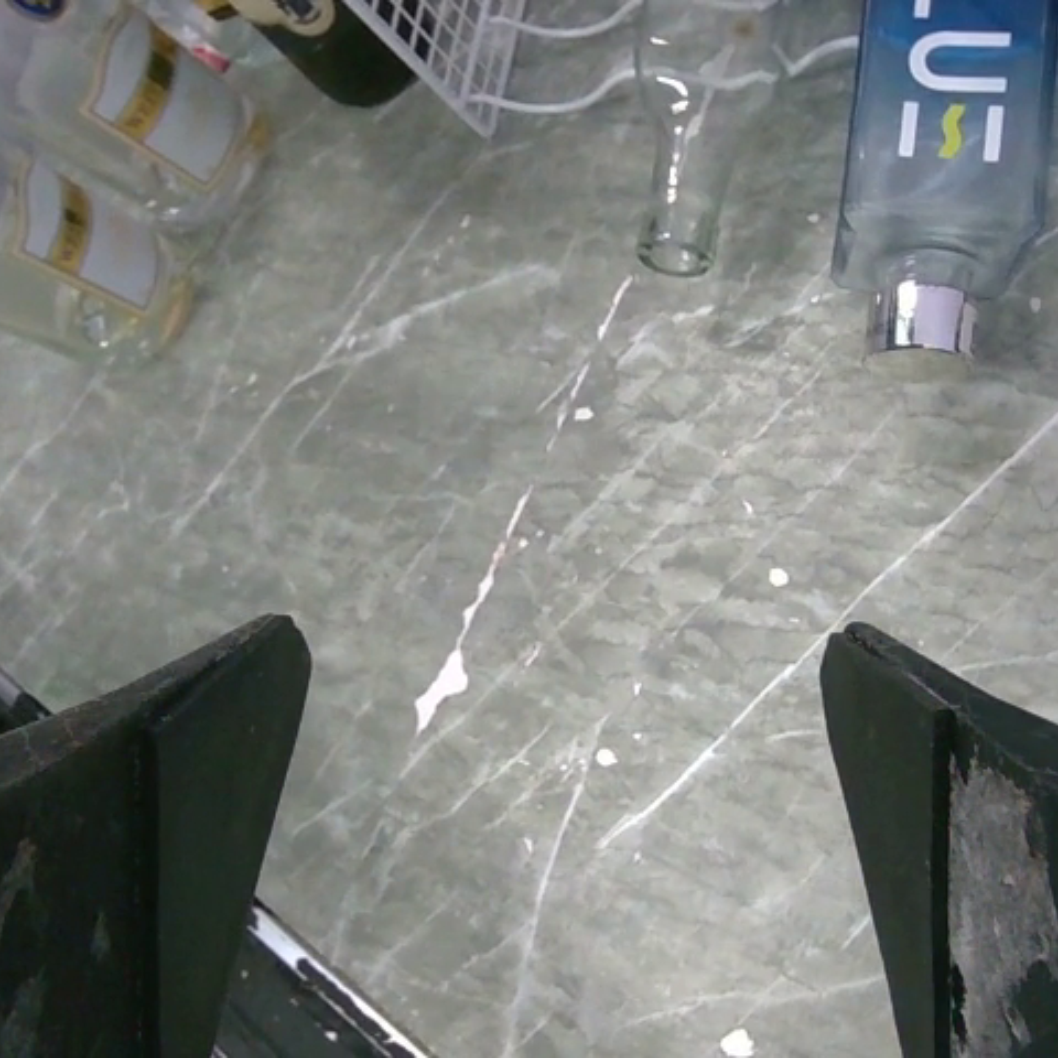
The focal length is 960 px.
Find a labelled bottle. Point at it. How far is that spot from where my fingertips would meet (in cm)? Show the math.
Where the fingertips would meet: pixel (561, 645), depth: about 14.9 cm
Labelled bottle: pixel (955, 67), depth: about 29.0 cm
Ahead = object depth - fingertip depth = 29.0 - 14.9 = 14.1 cm
Right of the fingertips: about 11.5 cm
Down from the fingertips: about -15.8 cm
Straight-line distance = sqrt(ahead^2 + right^2 + down^2) = sqrt(14.1^2 + 11.5^2 + (-15.8)^2) = 24.1 cm
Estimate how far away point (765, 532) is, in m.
0.36
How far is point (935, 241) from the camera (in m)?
0.29
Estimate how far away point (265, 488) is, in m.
0.48
